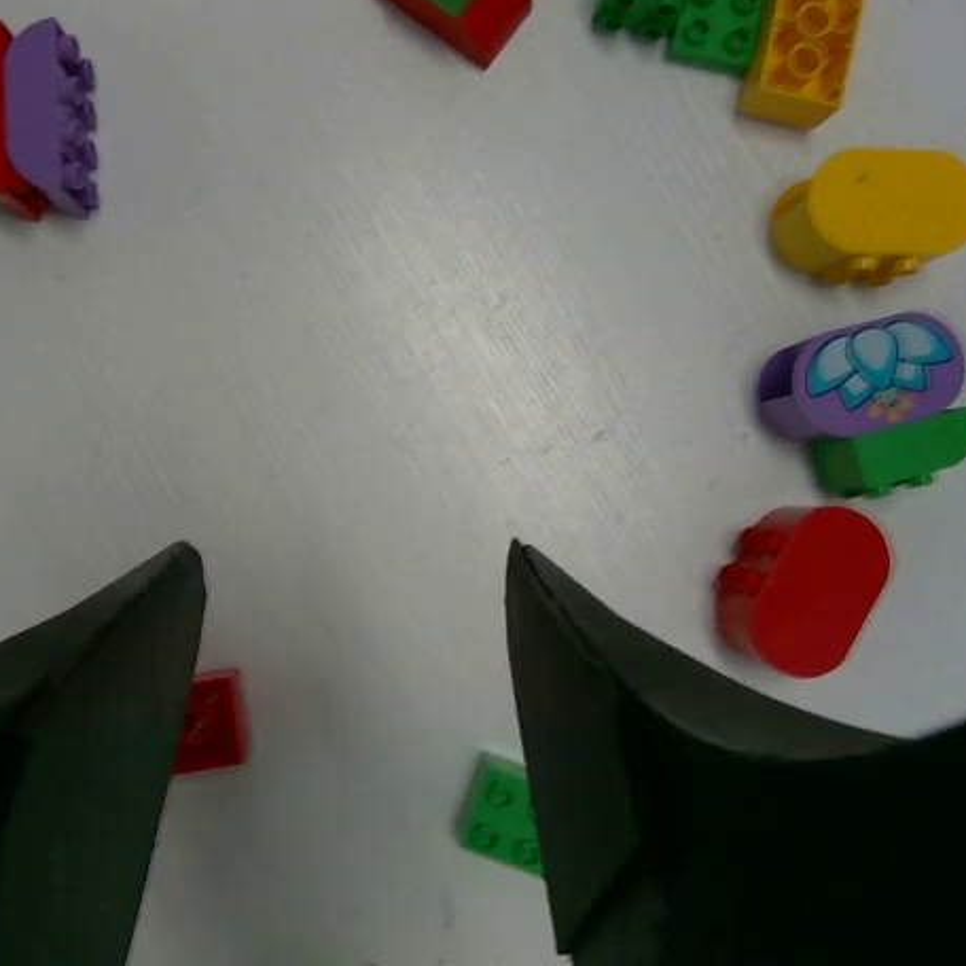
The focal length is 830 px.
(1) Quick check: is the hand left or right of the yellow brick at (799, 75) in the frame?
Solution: Left
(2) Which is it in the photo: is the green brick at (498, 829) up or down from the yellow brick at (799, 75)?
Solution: Down
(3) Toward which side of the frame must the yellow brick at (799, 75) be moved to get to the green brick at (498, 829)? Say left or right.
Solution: Left
